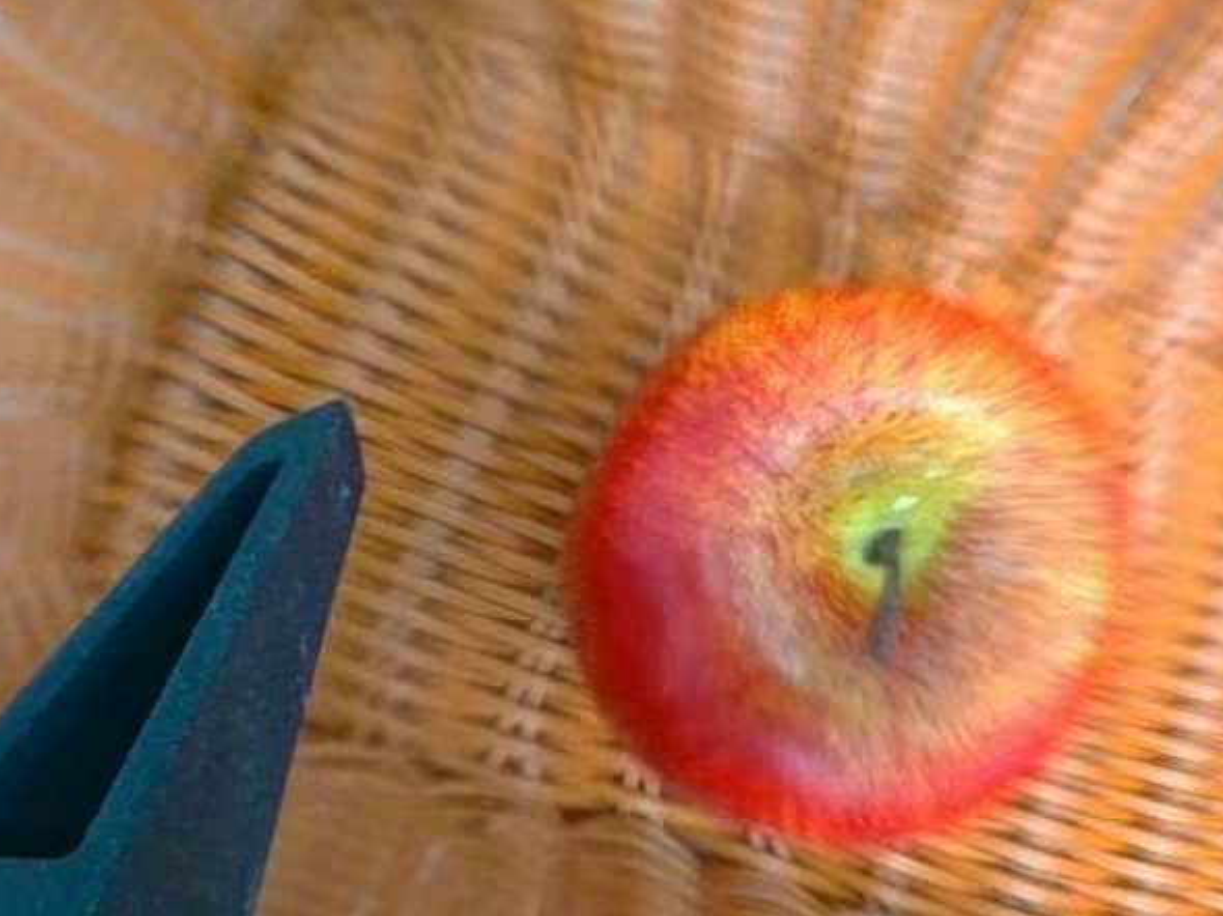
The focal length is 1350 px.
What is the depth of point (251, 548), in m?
0.097
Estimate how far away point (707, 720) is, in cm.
17.9
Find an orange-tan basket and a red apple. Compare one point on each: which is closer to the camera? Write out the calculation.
Orange-tan basket: at (264, 86), depth ~ 23.5 cm
Red apple: at (855, 496), depth ~ 17.9 cm
Depths: 17.9 < 23.5
Closer to the camera: red apple
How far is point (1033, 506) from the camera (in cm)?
18.3
